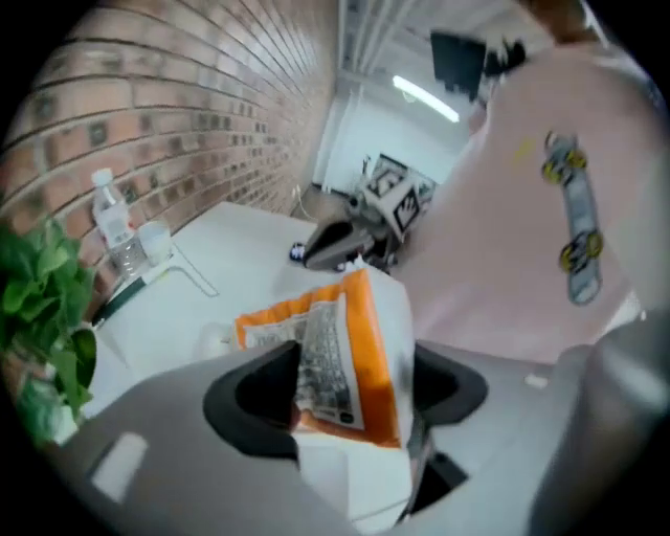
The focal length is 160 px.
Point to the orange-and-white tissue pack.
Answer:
(337, 345)

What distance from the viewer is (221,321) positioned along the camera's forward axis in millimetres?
245

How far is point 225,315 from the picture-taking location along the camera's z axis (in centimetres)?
25.8

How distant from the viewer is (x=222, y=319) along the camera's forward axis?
0.249 meters
